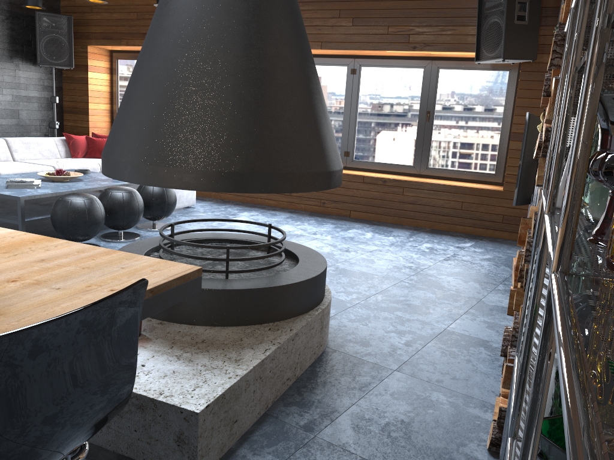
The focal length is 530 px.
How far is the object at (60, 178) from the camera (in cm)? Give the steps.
Endpoints: (37, 175), (83, 175)
True size: about 43.1 cm
Size in pixels = 83 - 37 = 46 px
Depth = focal length * true size / size in pixels = 530 * 43.1 / 46 = 496.6 cm
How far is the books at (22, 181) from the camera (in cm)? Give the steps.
Endpoints: (6, 181), (38, 181)
True size: about 27.1 cm
Size in pixels = 38 - 6 = 32 px
Depth = focal length * true size / size in pixels = 530 * 27.1 / 32 = 448.8 cm
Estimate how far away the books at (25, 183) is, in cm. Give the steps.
Endpoints: (5, 183), (40, 183)
True size: about 30.0 cm
Size in pixels = 40 - 5 = 35 px
Depth = focal length * true size / size in pixels = 530 * 30.0 / 35 = 454.3 cm
